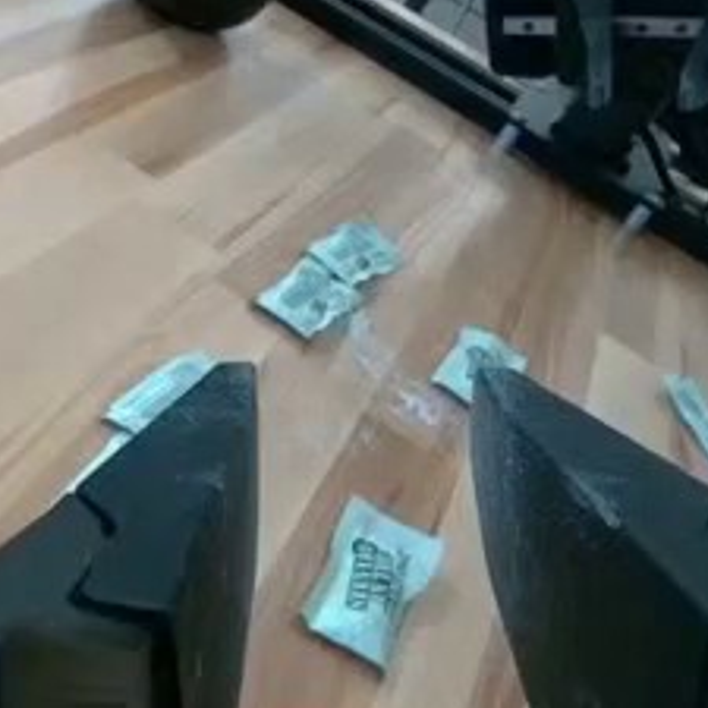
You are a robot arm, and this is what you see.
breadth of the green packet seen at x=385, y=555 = 3 centimeters
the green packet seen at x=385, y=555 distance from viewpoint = 33 centimeters
